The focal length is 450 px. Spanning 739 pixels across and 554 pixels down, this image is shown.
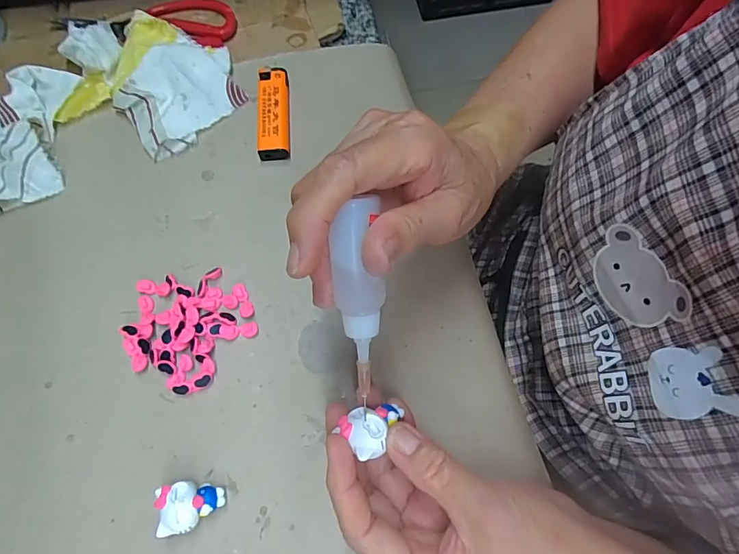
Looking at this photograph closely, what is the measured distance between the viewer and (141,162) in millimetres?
343

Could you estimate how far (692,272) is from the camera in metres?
0.186

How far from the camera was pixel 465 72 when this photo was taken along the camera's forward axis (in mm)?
1358

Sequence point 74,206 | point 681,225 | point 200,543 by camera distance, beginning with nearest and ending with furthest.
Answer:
point 681,225
point 200,543
point 74,206

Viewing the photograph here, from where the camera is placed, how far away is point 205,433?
0.274 meters

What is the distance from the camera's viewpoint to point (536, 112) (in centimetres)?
28.2

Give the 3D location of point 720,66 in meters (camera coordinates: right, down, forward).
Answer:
(0.148, -0.089, 0.189)

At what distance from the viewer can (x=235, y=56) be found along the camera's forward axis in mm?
383

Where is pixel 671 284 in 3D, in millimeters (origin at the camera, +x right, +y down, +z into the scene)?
(136, 4, 202)

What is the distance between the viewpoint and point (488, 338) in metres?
0.300

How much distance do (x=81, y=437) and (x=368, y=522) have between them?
0.630ft

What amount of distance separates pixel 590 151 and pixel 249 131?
0.249 metres

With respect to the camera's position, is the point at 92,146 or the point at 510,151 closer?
the point at 510,151

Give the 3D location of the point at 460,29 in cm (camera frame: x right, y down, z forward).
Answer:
(31.7, -85.9, 155.5)

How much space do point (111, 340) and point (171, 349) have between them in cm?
4.6

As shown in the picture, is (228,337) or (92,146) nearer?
(228,337)

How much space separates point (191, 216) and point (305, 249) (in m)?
0.195

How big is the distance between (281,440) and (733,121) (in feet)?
0.891

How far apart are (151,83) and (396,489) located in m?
0.342

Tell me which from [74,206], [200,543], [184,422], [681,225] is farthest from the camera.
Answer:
[74,206]

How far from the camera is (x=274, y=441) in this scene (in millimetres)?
272

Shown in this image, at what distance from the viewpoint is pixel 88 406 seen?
282 millimetres
